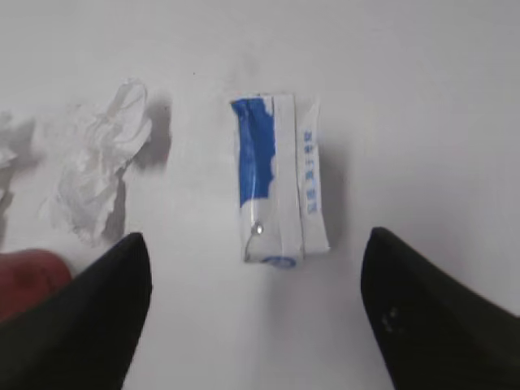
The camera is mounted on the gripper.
Viewing the camera frame through a mirror by mistake, on which side of the gripper would the can at [24, 280] seem to be, left or right?

right

Always grabbing the rightmost remaining item in view, which of the milk at [278, 187] or the can at [24, 280] gets picked second?

the can

